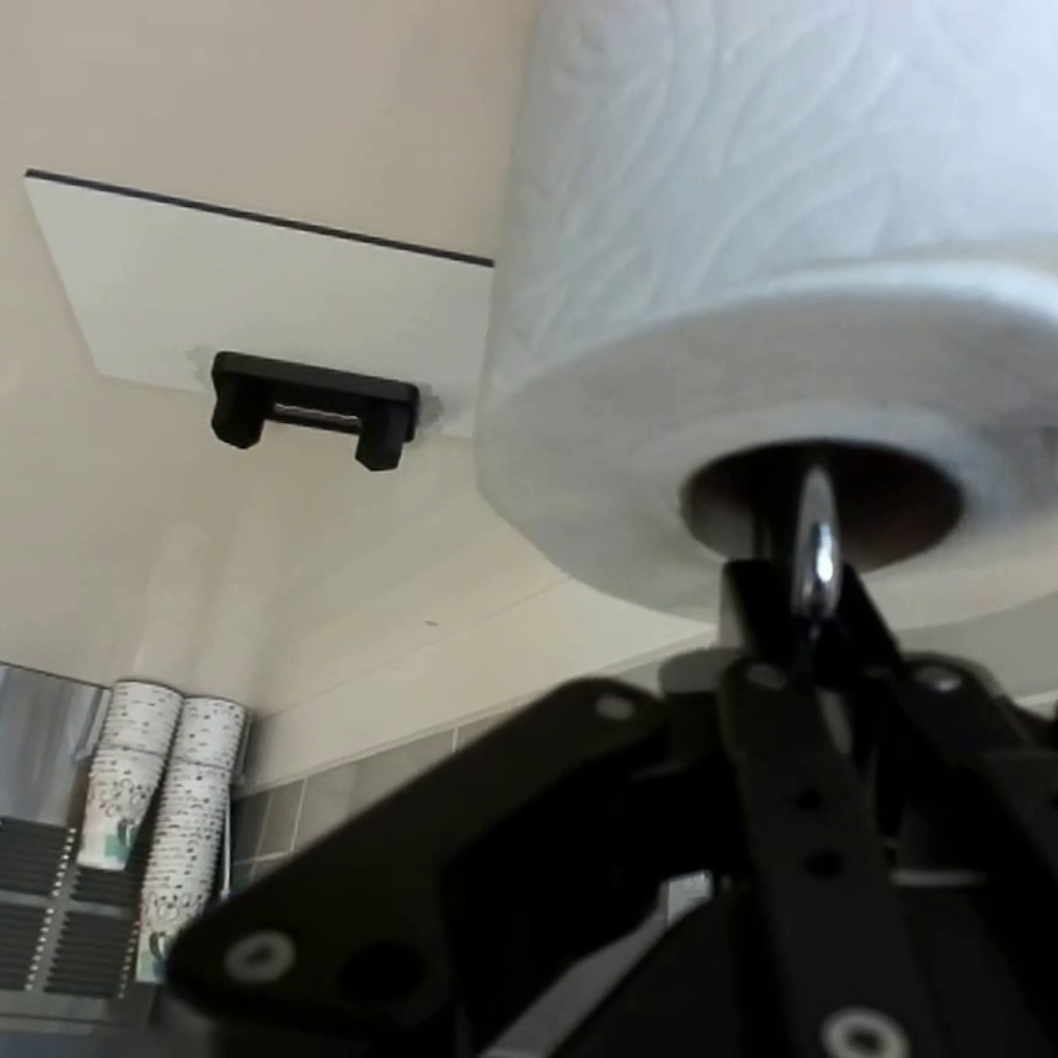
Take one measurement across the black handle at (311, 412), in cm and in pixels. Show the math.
Physical size ≈ 13.3 cm
Endpoints: (214, 396), (416, 430)
Size in pixels = √((416 − 214)² + (430 − 396)²) = 205 px
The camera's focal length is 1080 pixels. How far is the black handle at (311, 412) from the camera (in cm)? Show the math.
Distance from the camera = focal length × physical size ÷ size in pixels = 1080 × 13.3 ÷ 205 = 70.1 cm
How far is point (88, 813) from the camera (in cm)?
140.9
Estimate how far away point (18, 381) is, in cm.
78.9
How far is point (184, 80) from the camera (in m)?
0.516
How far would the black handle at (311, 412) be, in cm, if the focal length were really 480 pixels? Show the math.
Distance from the camera = focal length × physical size ÷ size in pixels = 480 × 13.3 ÷ 205 = 31.1 cm
